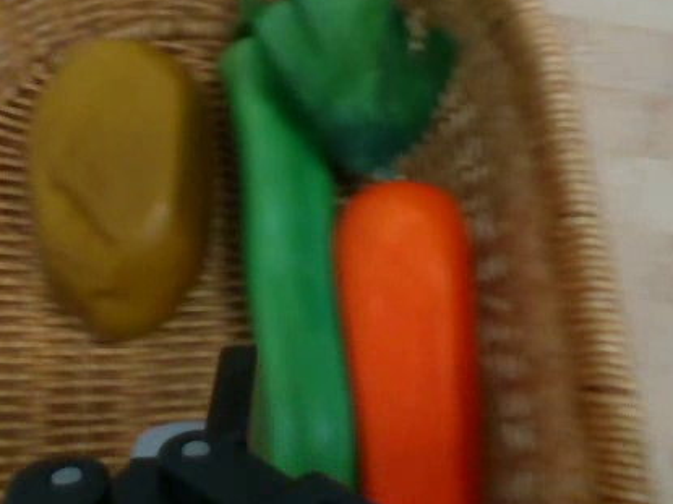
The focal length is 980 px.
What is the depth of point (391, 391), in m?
0.259
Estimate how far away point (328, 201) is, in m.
0.300
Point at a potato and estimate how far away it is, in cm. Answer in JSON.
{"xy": [119, 135], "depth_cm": 29.1}
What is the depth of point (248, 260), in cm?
29.0
